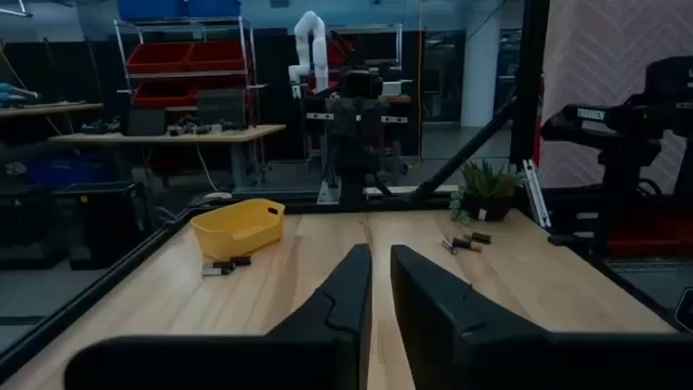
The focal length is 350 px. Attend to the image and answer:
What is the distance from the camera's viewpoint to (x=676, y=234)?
175.9 centimetres

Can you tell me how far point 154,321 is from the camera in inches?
17.36

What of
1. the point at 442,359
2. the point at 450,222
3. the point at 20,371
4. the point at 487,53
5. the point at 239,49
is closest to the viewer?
the point at 442,359

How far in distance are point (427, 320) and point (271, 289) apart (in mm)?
458

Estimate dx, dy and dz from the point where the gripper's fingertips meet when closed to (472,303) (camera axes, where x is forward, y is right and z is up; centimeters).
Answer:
(-4.3, 1.4, -0.1)

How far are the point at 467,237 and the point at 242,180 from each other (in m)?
2.701

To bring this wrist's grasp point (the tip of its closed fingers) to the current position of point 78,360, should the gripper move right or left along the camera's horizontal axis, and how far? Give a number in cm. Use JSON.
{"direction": "left", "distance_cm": 3.7}

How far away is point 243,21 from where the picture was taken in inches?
129.70

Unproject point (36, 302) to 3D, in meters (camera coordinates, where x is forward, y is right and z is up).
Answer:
(1.933, -1.739, -0.582)

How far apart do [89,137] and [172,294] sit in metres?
3.000

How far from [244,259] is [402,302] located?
0.519m

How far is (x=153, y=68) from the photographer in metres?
3.303

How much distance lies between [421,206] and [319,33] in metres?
2.048

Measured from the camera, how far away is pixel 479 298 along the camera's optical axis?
70mm

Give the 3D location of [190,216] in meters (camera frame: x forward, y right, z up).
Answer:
(0.769, -0.349, -0.039)

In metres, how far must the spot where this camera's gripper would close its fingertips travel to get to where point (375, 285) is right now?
0.405

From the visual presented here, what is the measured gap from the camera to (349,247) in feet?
2.020

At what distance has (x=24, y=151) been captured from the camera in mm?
2804

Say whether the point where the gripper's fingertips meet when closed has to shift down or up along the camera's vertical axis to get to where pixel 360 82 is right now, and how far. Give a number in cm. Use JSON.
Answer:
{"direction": "up", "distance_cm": 22.2}

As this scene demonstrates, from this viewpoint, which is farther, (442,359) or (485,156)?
(485,156)

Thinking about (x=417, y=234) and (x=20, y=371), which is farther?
(x=417, y=234)

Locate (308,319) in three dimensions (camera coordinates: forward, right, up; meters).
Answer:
(0.062, -0.007, -0.021)

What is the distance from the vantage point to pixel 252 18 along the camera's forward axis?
390.3 cm

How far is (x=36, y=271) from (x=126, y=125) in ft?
3.889

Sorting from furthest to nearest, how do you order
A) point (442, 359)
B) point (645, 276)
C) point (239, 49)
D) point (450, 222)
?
point (239, 49), point (645, 276), point (450, 222), point (442, 359)

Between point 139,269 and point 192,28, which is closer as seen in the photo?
point 139,269

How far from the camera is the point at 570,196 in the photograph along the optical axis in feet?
2.523
